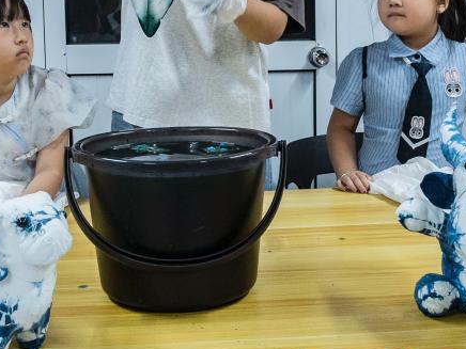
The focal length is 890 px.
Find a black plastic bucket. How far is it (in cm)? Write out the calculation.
Pixel: (176, 216)
Edge pixels: (80, 227), (279, 203)
Size in pixels = √((279 − 80)² + (227 − 203)²) = 200 px
Actual size ≈ 26.6 cm
Depth = focal length × actual size ÷ size in pixels = 890 × 26.6 ÷ 200 = 118.4 cm
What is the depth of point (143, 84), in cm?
181.1
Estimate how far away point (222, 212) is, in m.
1.17
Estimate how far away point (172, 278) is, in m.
1.19
